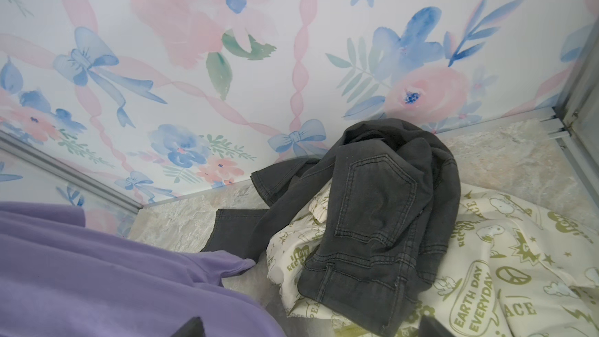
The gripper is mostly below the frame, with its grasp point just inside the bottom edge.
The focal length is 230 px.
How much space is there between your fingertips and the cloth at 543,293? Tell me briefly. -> My estimate: 287 mm.
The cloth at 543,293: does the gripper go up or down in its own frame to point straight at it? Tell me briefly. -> It's down.
